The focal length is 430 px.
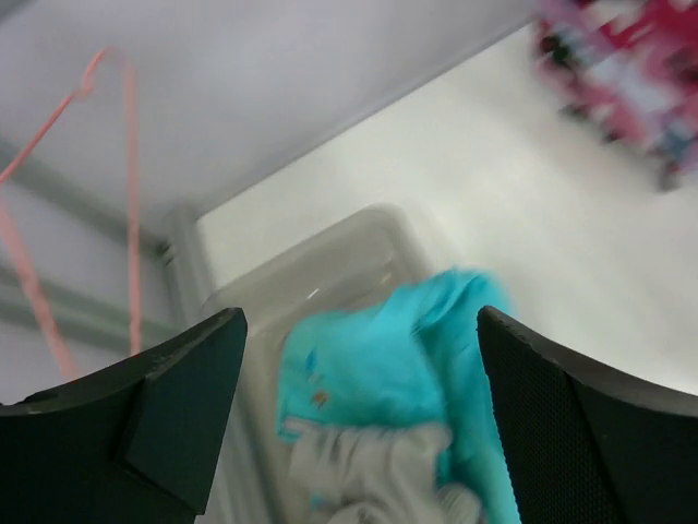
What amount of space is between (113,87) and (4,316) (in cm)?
35.4

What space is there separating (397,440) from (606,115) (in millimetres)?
472

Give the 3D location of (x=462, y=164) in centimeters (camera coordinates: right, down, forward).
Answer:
(16.4, -14.9, 64.4)

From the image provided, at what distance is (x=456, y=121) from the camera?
2.231 feet

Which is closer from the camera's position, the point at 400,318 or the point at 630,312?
the point at 400,318

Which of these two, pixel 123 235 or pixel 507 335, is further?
pixel 123 235

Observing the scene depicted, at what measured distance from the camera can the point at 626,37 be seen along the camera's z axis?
1.450 feet

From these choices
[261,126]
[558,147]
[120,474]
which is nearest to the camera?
[120,474]

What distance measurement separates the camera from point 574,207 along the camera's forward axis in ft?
1.84

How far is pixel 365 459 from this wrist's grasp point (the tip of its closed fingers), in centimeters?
27.9

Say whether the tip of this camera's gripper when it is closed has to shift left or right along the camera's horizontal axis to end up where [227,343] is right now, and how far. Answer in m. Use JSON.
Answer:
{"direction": "left", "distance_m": 0.040}

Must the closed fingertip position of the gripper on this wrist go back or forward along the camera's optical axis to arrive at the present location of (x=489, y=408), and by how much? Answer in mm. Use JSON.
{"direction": "forward", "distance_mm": 231}

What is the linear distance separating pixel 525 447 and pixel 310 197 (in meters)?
0.65

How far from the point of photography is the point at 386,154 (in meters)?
0.70

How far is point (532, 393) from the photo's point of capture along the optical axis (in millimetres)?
100

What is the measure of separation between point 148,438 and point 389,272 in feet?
1.75

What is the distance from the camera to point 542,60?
56.8 cm

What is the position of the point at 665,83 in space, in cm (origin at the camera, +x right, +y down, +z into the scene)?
(32.0, -18.4, 43.3)

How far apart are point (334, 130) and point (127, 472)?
73.6 cm

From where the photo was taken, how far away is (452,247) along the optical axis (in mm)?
596

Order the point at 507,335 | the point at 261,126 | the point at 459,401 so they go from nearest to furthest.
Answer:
the point at 507,335
the point at 459,401
the point at 261,126

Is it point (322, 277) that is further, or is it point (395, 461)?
point (322, 277)

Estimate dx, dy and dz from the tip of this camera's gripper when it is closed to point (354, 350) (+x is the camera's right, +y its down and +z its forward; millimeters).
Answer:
(-1, 70, 283)

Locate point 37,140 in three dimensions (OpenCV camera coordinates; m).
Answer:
(-0.429, -0.165, 0.569)

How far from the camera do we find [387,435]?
15.29 inches

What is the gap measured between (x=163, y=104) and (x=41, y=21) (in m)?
0.16

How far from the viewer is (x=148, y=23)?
0.52 m
